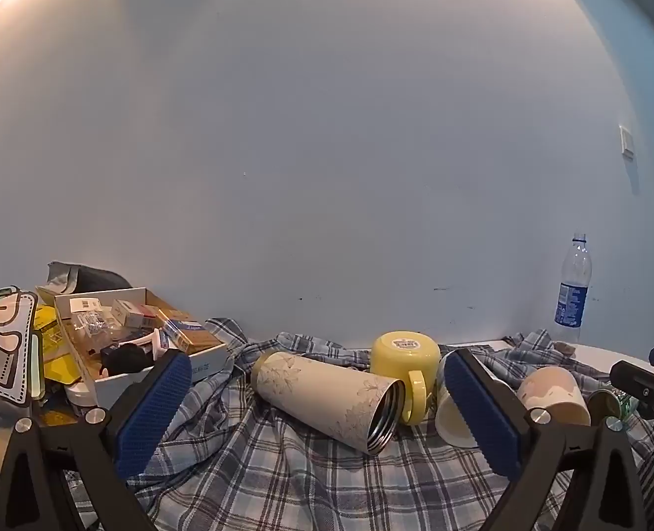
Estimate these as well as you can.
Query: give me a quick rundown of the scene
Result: Several cups and a tumbler lie on a rumpled plaid cloth in front of a plain pale wall. An open box of small packaged items is on the left, and a clear plastic bottle with a blue label stands on the right. Black gripper parts with blue pads show at the bottom.
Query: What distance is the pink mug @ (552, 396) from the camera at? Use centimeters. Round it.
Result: 22 centimetres.
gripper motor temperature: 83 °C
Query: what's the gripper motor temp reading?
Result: The gripper motor reads 83 °C.
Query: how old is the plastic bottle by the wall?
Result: Can't tell from a photo.
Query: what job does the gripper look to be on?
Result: Probably picking up or sorting drinkware.
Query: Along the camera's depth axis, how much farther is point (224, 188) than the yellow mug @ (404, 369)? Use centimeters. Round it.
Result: 16 centimetres.
